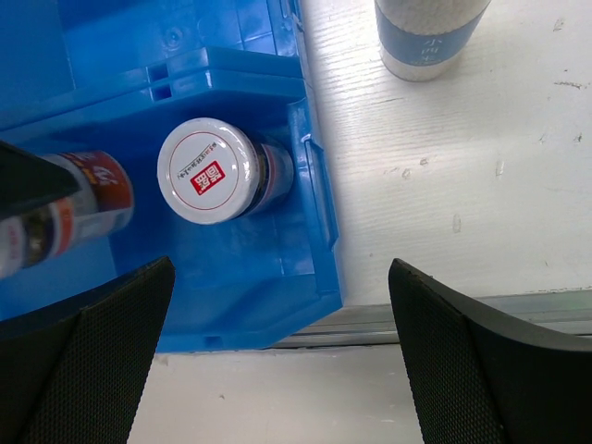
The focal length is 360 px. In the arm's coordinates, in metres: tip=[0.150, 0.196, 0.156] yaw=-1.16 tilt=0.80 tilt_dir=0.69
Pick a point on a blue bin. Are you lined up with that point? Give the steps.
Blue bin: pixel (233, 295)
Going straight down, the gripper lands at: (329, 234)
Error right in the image ≈ -0.075 m
Error up in the image ≈ -0.052 m
Image right, in the arm's axes = (cos(yaw), sin(yaw)) = (cos(-1.16), sin(-1.16)) = (0.399, -0.917)
Image up, in the arm's axes = (-sin(yaw), cos(yaw)) = (0.917, 0.399)
Move = error right * image right + error up * image up = -0.075 * (0.399, -0.917) + (-0.052) * (0.917, 0.399) = (-0.078, 0.048) m
Goal = tip + move = (0.150, 0.196) + (-0.078, 0.048) = (0.072, 0.244) m
Distance to move = sqrt((-0.078)^2 + 0.048^2) = 0.092 m
Lined up (within 0.02 m)? 0.092 >= 0.02, so no
